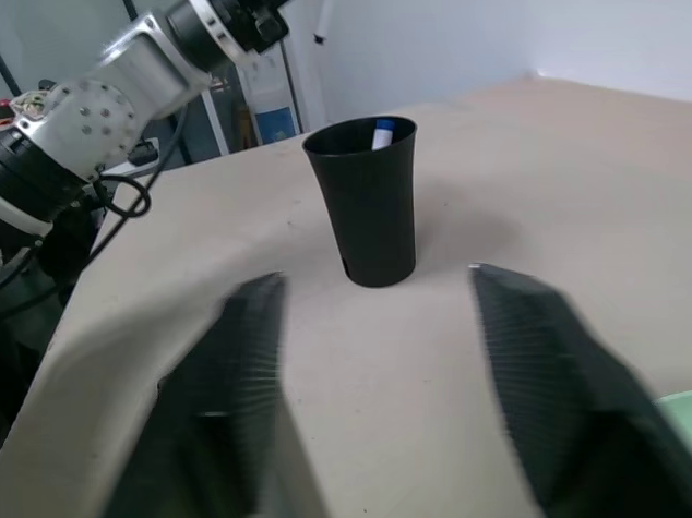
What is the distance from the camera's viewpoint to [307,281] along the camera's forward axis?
1.125ft

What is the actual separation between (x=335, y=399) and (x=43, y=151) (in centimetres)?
22.9

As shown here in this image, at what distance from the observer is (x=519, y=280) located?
8.7cm

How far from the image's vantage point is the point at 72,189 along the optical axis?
275 mm

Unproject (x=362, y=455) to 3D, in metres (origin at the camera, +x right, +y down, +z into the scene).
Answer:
(0.008, 0.094, 0.204)

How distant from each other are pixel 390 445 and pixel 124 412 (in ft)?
0.54

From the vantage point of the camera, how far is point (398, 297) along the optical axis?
1.006ft

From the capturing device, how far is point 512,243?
1.092 feet

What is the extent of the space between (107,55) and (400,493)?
297 mm

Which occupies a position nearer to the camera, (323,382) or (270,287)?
(270,287)

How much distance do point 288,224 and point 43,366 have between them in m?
0.24

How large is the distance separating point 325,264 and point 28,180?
211 mm

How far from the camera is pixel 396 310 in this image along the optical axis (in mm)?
295

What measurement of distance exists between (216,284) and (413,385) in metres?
0.20

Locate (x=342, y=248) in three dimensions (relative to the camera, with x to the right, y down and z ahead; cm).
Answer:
(-0.3, -0.8, 32.2)

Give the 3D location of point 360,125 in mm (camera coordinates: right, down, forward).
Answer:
(11, -101, 326)

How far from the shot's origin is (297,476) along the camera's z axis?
200mm

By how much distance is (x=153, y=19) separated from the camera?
262 millimetres

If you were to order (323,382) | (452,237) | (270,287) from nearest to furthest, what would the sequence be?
(270,287) → (323,382) → (452,237)

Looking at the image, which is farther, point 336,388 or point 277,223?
point 277,223

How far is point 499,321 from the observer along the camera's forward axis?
0.283ft

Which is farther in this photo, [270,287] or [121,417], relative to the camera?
[121,417]

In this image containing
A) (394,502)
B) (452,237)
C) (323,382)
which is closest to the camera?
(394,502)
